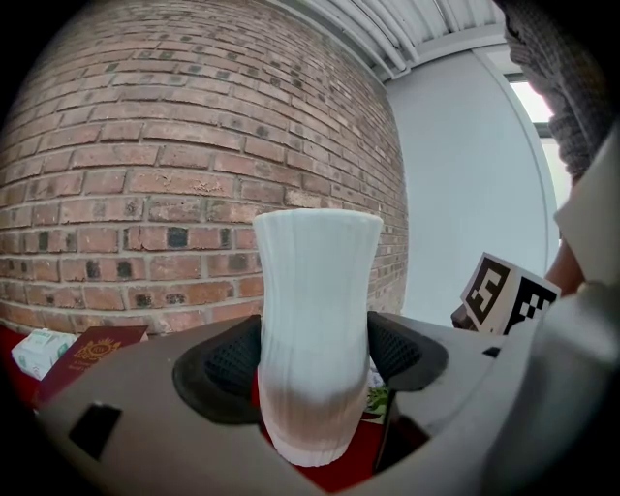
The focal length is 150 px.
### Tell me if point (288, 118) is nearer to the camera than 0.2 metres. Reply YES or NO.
NO.

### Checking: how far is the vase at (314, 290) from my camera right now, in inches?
Roughly 2.4 inches.

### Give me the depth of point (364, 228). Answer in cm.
Roughly 6.1 centimetres.

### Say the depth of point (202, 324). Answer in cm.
Roughly 25.9 centimetres.

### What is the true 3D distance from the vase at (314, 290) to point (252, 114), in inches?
Roughly 18.5 inches.

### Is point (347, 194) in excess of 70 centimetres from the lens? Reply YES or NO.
NO.

